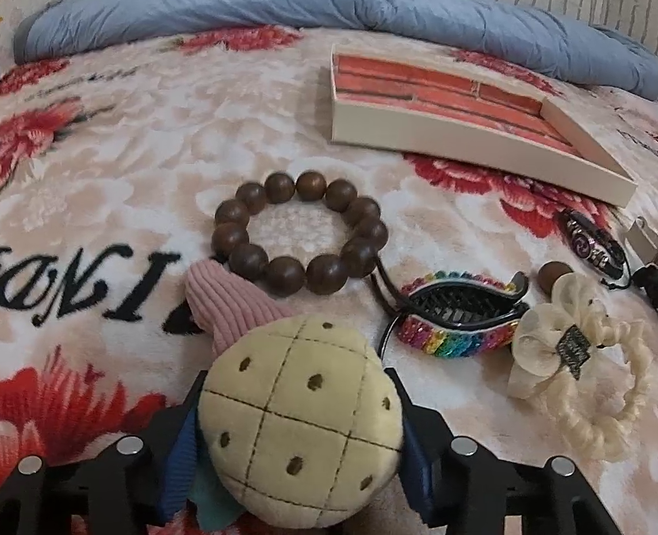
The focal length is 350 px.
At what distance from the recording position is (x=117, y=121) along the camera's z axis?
0.293 m

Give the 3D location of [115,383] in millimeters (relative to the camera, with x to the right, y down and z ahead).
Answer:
(-86, 47, 120)

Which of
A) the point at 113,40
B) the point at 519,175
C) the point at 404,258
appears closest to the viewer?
the point at 404,258

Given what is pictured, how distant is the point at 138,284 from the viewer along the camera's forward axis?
0.516 ft

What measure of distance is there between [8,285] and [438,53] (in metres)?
0.802

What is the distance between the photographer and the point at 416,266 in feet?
0.620

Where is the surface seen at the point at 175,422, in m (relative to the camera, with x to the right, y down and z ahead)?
(-0.041, 0.041, 0.082)

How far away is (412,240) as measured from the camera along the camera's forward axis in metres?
0.204

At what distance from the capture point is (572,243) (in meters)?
0.222

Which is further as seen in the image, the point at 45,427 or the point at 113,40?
the point at 113,40

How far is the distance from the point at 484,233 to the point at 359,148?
0.119m

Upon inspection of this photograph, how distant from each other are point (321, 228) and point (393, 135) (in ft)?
0.372

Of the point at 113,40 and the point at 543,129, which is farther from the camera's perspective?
the point at 113,40

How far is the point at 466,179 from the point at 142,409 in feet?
0.874

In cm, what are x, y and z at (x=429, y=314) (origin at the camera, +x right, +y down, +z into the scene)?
(4.3, 2.0, 14.8)

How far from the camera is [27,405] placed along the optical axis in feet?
0.337

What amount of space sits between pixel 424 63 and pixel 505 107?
0.421ft

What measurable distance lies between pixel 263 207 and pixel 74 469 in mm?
173

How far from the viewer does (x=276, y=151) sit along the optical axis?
25.5cm

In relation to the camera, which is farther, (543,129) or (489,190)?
(543,129)

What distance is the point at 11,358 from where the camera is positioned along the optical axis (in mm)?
117

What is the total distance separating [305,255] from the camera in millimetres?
186

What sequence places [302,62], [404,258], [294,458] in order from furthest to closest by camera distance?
[302,62] → [404,258] → [294,458]
